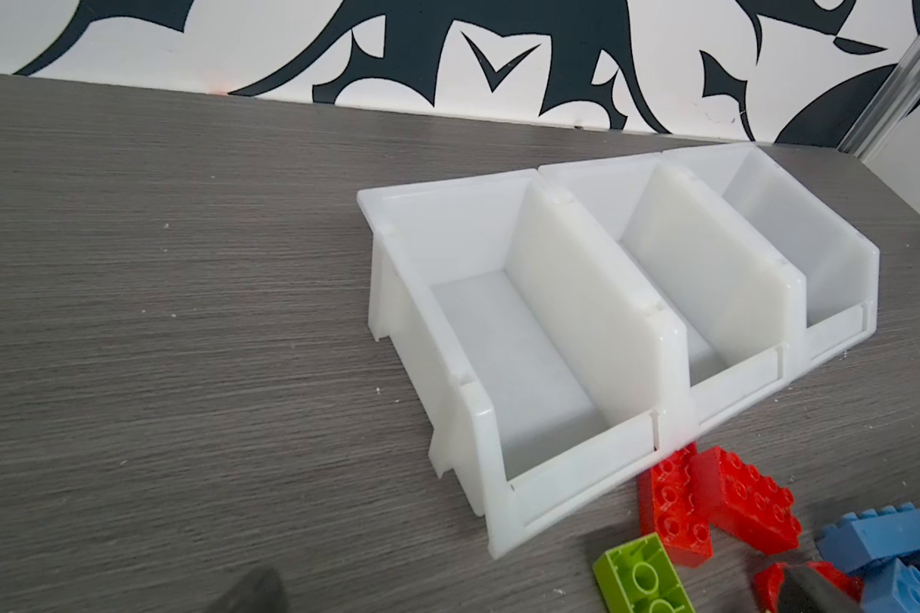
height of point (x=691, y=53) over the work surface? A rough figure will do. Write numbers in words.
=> Three inches
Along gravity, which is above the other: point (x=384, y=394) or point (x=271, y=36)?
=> Point (x=271, y=36)
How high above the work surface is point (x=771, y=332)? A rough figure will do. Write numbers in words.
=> Two inches
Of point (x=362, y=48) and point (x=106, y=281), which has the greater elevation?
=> Point (x=362, y=48)
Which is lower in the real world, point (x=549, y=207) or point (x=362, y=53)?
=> Point (x=362, y=53)
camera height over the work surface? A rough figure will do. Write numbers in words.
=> Ten inches
